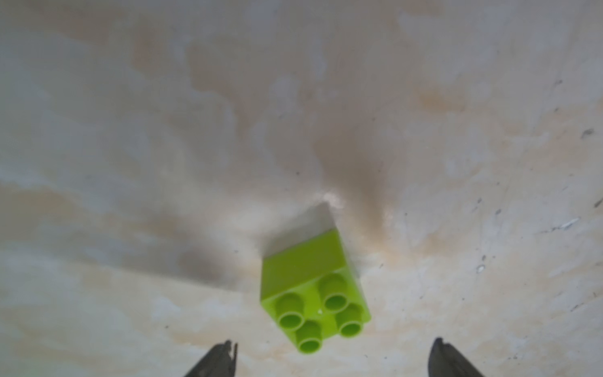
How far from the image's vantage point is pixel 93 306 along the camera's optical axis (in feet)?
0.349

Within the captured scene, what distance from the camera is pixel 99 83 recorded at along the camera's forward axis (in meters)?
0.070

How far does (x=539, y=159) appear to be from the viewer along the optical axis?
0.092 meters

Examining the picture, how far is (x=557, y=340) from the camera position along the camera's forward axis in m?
0.160

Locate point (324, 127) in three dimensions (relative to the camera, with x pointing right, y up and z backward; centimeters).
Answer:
(0.7, 1.7, -8.0)

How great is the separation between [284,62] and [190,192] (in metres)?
0.046

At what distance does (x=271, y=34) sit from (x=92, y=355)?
0.139 metres

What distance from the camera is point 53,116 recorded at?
0.240ft

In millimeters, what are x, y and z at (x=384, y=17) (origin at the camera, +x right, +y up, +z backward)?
(21, 40, -67)

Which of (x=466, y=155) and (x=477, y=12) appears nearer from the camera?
(x=477, y=12)

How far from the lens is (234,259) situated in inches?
4.00

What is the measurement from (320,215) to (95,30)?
0.073 meters

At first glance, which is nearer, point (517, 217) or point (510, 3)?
point (510, 3)

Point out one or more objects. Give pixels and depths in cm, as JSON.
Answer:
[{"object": "square green brick", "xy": [314, 299], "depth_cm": 9.1}]

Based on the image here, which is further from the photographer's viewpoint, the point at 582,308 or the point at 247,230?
the point at 582,308

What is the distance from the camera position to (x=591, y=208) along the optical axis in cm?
10.5

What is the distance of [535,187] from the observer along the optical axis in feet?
0.319
